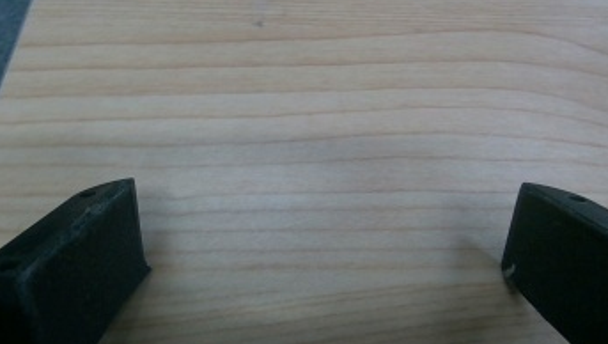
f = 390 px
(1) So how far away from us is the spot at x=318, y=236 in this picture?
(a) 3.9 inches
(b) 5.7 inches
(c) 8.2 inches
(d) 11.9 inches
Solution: (a)
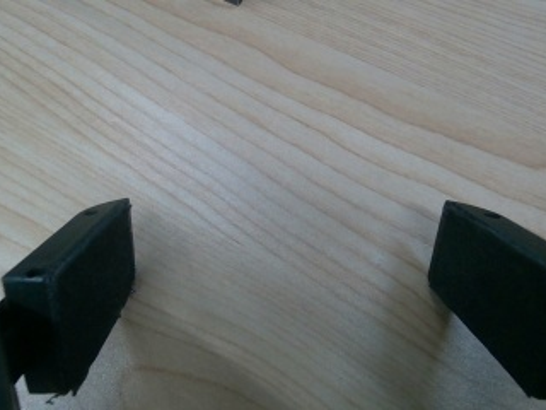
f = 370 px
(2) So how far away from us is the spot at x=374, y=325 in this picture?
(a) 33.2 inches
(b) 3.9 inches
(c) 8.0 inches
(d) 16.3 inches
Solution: (b)
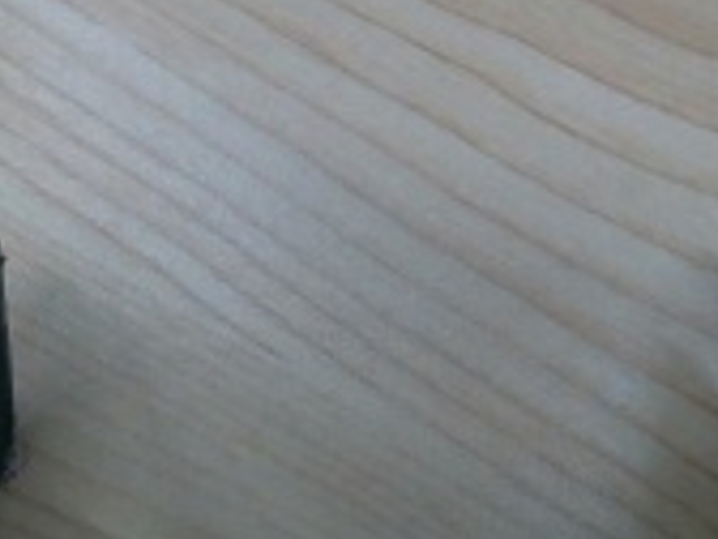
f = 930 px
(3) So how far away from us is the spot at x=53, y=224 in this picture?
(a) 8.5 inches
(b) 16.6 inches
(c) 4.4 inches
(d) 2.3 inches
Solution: (c)
